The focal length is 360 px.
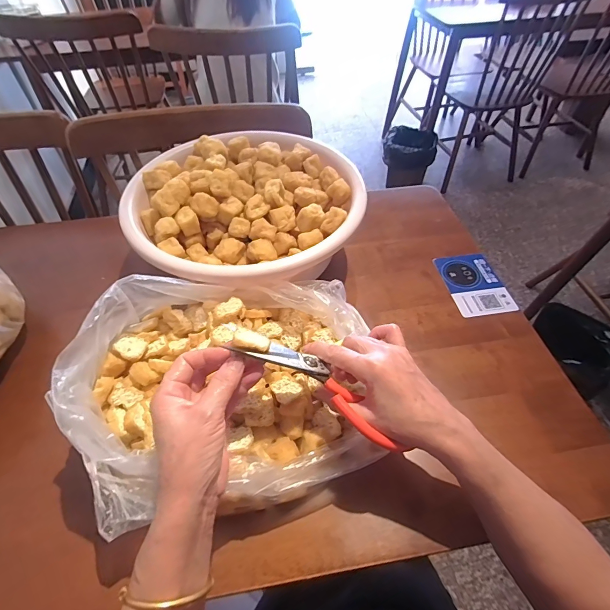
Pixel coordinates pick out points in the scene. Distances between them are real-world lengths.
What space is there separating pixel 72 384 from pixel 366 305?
39.1 centimetres

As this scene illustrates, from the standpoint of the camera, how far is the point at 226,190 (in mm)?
512

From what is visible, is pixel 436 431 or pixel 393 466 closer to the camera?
pixel 436 431

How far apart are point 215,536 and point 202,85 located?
140.6 cm

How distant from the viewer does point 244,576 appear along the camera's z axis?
0.338 m

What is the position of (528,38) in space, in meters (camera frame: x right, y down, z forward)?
(1.059, -1.260, 1.702)

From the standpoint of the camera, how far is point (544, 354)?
0.485m

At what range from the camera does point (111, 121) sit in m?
0.658

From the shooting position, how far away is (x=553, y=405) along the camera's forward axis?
0.439 m

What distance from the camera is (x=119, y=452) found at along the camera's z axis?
312 millimetres

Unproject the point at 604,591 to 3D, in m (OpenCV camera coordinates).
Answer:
(0.240, 0.229, 0.288)

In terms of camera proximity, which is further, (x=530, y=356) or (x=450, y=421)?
(x=530, y=356)

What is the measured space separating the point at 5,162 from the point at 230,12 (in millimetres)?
856

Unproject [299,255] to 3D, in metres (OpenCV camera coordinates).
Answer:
(-0.007, -0.063, 0.458)

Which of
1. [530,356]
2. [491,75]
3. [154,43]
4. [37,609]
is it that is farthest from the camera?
[491,75]

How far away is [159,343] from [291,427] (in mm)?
174

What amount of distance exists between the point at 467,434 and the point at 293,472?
0.158 metres

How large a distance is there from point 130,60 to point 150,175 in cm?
108.9

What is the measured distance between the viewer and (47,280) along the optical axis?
22.41 inches

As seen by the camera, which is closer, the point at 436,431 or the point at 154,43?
the point at 436,431

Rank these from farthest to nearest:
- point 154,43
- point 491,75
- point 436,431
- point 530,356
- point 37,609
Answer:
1. point 491,75
2. point 154,43
3. point 530,356
4. point 37,609
5. point 436,431

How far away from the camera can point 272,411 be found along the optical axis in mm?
375

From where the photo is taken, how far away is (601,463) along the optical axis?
1.290ft
